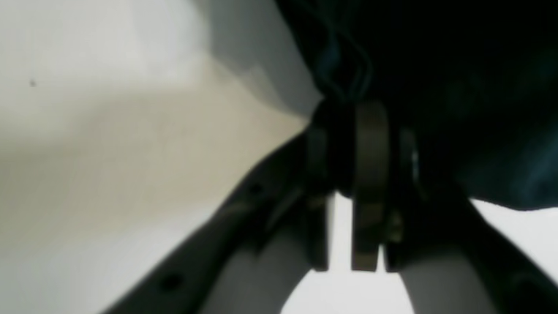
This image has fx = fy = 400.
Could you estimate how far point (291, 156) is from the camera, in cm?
Maybe 9.4cm.
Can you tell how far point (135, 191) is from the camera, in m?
I'd estimate 0.111m.
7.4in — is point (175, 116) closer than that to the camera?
Yes
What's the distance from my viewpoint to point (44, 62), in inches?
Somewhere near 4.1in.
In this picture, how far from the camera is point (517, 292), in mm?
It's roughly 55mm from the lens.
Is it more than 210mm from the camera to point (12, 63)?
No
